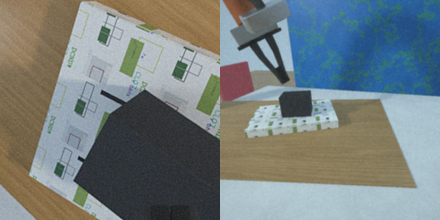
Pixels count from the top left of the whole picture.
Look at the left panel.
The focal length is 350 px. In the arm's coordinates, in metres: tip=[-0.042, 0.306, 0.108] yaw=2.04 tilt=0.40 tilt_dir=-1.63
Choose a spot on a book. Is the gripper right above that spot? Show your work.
Book: at (208, 94)
Where the gripper would land: (189, 174)
Gap right in the picture ≈ -0.001 m
Gap up in the picture ≈ 0.025 m
Picture right, in the arm's axes = (cos(yaw), sin(yaw)) = (cos(2.04), sin(2.04)) = (-0.452, 0.892)
Picture up, in the arm's axes = (-sin(yaw), cos(yaw)) = (-0.892, -0.452)
Move = gap right * picture right + gap up * picture up = -0.001 * (-0.452, 0.892) + 0.025 * (-0.892, -0.452) = (-0.022, -0.012) m
Target = tip + move = (-0.042, 0.306) + (-0.022, -0.012) = (-0.064, 0.294) m
Length of the move = sqrt((-0.022)^2 + (-0.012)^2) = 0.025 m
Lined up (within 0.02 m)? 0.025 >= 0.02, so no
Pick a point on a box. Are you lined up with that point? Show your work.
Box: at (159, 163)
Where the gripper would land: (189, 174)
Gap right in the picture ≈ -0.014 m
Gap up in the picture ≈ 0.003 m
Picture right, in the arm's axes = (cos(yaw), sin(yaw)) = (cos(2.04), sin(2.04)) = (-0.452, 0.892)
Picture up, in the arm's axes = (-sin(yaw), cos(yaw)) = (-0.892, -0.452)
Move = gap right * picture right + gap up * picture up = -0.014 * (-0.452, 0.892) + 0.003 * (-0.892, -0.452) = (0.004, -0.014) m
Target = tip + move = (-0.042, 0.306) + (0.004, -0.014) = (-0.038, 0.292) m
Length of the move = sqrt(0.004^2 + (-0.014)^2) = 0.015 m
Lined up (within 0.02 m)? 0.015 < 0.02, so yes
